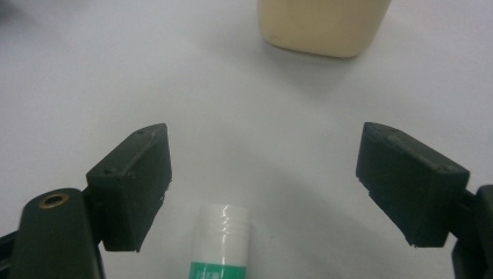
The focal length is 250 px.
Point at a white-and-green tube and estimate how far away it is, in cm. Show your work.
Position in the image: (222, 243)
Endpoints: (195, 240), (248, 245)
Size in pixels = sqrt((248 - 195)**2 + (245 - 240)**2) = 53 px
True size ~ 2.4 cm
Depth = focal length * true size / size in pixels = 250 * 2.4 / 53 = 11.3 cm
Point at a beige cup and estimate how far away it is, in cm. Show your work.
Position in the image: (322, 27)
Endpoints: (259, 29), (378, 29)
Size in pixels = 378 - 259 = 119 px
True size ~ 7.7 cm
Depth = focal length * true size / size in pixels = 250 * 7.7 / 119 = 16.2 cm
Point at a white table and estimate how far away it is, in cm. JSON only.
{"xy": [87, 70], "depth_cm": 20.2}
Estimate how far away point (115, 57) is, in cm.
20.7
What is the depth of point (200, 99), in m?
0.179
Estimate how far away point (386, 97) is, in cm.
16.6
